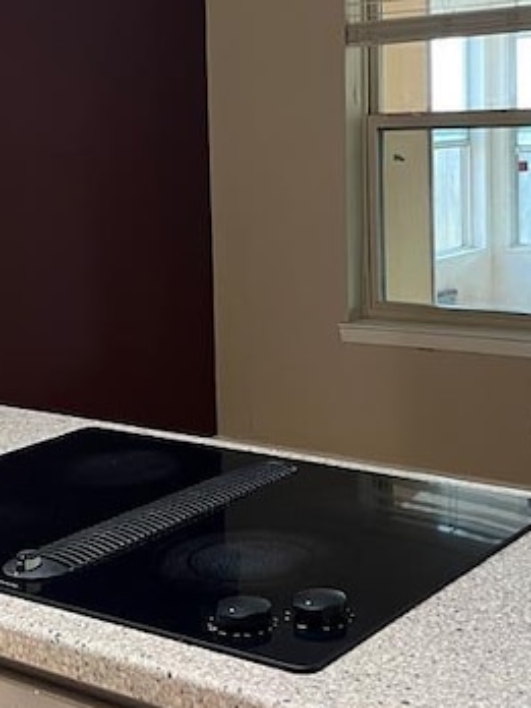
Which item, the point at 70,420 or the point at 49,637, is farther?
the point at 70,420

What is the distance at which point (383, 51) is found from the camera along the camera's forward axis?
14.9 feet

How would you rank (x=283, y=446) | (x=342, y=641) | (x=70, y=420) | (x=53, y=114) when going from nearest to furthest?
(x=342, y=641)
(x=70, y=420)
(x=53, y=114)
(x=283, y=446)

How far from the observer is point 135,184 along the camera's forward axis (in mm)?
4444

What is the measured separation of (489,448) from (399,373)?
411 mm

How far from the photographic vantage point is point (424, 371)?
4527 mm

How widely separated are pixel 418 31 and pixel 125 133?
1102 millimetres

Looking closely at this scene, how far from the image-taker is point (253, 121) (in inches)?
185

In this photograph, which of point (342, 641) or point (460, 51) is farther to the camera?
point (460, 51)

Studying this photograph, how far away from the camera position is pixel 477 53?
171 inches

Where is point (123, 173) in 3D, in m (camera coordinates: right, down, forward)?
(-0.50, -0.64, 4.38)

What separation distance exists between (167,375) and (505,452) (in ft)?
4.10

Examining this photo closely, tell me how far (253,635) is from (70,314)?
10.5 feet

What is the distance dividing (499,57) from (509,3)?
0.20m

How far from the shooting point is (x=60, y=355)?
420cm

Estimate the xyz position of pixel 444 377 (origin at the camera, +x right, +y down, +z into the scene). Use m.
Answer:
(0.63, 0.08, 4.48)

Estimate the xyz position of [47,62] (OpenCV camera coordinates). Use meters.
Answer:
(-0.71, -0.95, 4.01)

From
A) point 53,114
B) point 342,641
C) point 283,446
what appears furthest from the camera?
point 283,446

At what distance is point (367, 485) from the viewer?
155cm

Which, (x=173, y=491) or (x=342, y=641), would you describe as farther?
(x=173, y=491)

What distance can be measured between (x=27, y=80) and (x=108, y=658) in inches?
123

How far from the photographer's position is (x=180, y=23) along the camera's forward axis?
4.58 metres

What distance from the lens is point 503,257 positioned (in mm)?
4446
